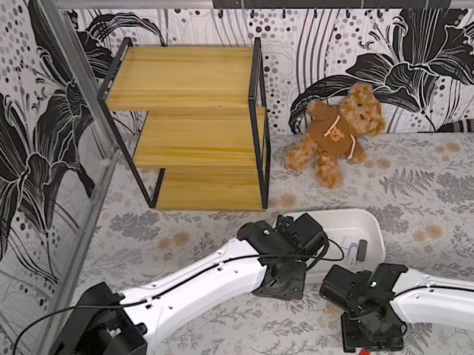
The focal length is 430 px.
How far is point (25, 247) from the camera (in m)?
0.88
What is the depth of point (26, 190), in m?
0.88
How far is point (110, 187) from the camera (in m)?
1.13
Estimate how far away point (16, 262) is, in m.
0.86
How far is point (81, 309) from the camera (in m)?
0.45
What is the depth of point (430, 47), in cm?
106.5
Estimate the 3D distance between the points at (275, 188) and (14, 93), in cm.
60.9
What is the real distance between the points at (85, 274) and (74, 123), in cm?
38.3
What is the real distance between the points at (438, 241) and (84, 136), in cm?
94.7
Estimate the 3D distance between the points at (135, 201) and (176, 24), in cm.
45.3
